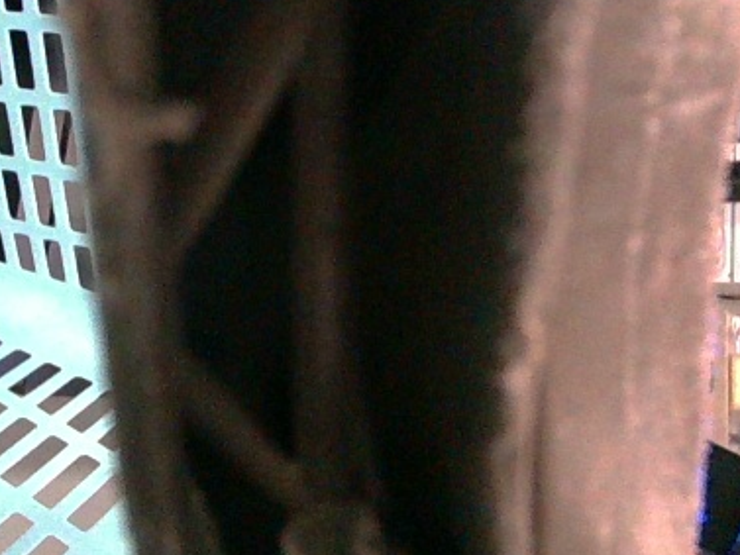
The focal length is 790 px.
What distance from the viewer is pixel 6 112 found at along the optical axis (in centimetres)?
27.4

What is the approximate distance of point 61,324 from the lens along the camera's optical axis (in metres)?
0.295

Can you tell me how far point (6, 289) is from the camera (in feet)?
1.008

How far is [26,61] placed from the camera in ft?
0.867

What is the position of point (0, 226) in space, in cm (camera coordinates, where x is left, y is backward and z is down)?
(14.6, -29.8, -2.0)

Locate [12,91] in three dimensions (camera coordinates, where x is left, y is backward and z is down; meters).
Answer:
(0.128, -0.266, -0.067)

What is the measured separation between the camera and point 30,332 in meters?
0.292

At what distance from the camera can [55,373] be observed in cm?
27.5

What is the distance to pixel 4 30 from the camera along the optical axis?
0.838 feet

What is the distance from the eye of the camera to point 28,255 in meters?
0.304

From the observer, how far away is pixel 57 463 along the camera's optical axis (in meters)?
0.260

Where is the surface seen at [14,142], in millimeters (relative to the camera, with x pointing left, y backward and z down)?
(132, -278, -50)
